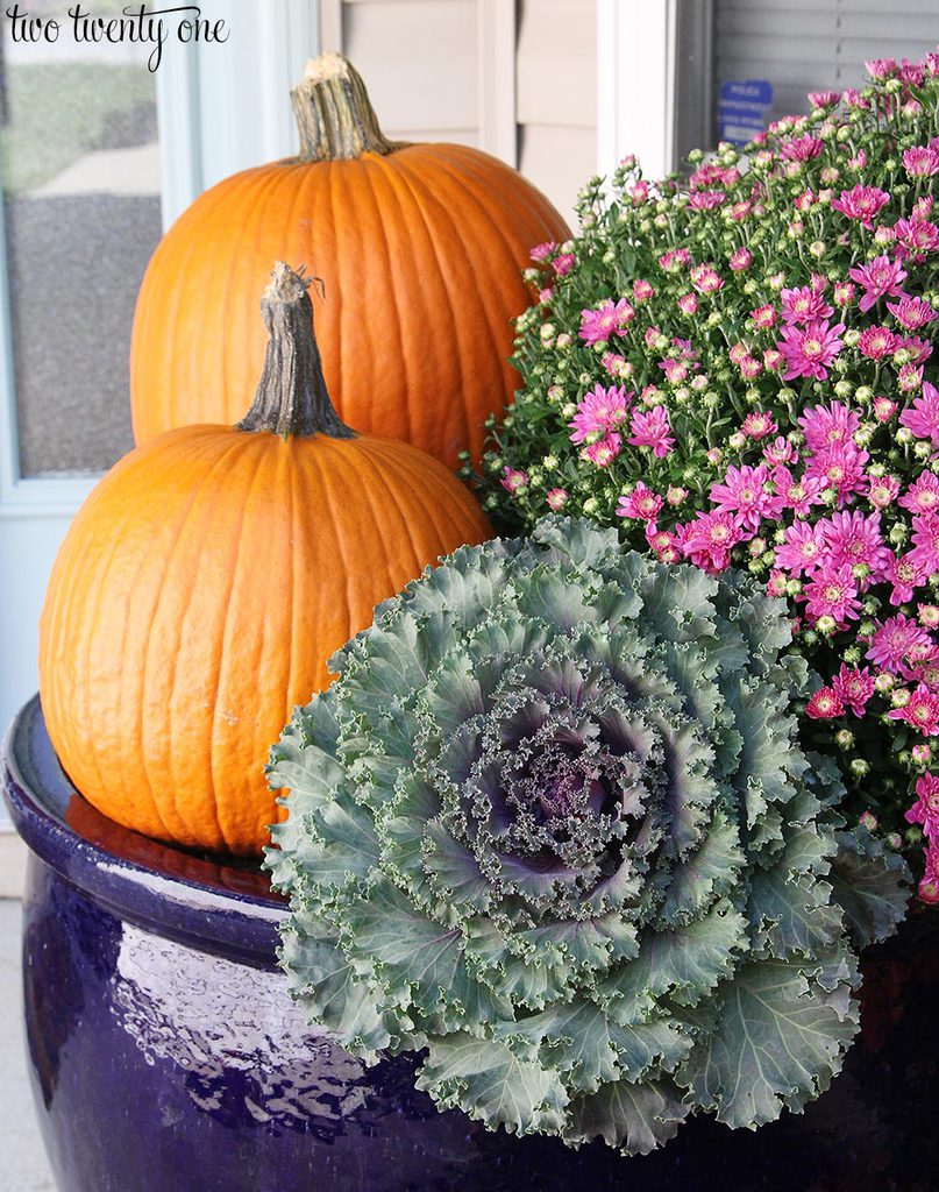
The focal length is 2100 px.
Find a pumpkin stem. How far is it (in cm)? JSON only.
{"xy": [292, 366], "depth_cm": 125.9}
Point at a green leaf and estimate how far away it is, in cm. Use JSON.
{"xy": [596, 1043], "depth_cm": 96.7}
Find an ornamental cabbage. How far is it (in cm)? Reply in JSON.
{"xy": [576, 848], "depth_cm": 99.1}
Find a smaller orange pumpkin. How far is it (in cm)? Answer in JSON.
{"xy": [230, 594], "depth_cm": 120.2}
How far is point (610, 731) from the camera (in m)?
1.01
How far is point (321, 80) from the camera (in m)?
1.48
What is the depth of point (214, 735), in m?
1.21
